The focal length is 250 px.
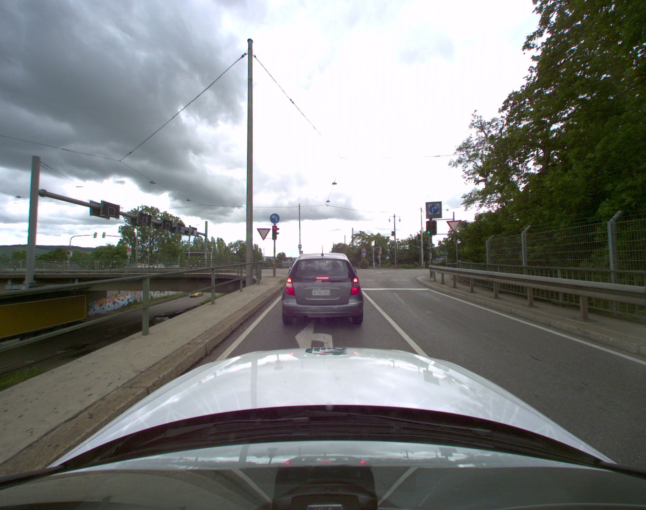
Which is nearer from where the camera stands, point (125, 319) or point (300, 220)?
point (125, 319)

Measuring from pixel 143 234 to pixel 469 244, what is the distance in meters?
80.2

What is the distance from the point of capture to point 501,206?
14.2 meters

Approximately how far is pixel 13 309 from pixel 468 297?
117 feet

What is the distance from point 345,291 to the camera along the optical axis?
17.2 ft

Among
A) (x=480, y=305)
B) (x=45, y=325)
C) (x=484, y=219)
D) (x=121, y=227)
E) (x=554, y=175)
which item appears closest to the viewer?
(x=480, y=305)

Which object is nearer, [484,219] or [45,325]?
[484,219]

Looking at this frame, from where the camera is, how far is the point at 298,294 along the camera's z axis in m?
5.20

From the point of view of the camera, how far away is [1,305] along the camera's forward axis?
21768 mm

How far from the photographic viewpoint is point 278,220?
1551 centimetres

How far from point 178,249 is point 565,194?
88.4 meters

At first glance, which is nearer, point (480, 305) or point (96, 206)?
point (480, 305)

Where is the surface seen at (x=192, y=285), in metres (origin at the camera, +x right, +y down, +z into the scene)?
(-9.50, 2.20, 18.33)

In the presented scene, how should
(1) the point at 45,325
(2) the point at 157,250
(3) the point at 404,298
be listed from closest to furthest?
1. (3) the point at 404,298
2. (1) the point at 45,325
3. (2) the point at 157,250

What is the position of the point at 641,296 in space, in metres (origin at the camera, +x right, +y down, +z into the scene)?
(5.29, 0.68, 4.21)

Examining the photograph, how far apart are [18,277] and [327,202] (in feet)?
91.1

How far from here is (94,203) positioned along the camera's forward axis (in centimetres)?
2157

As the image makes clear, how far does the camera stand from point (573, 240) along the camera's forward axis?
12.1m

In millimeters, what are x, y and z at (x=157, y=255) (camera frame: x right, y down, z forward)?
(-48115, 100, 73330)

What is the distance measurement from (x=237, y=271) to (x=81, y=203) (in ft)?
44.2

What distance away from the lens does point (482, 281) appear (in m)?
10.4

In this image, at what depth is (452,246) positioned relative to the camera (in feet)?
147

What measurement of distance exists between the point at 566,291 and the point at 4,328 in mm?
37225
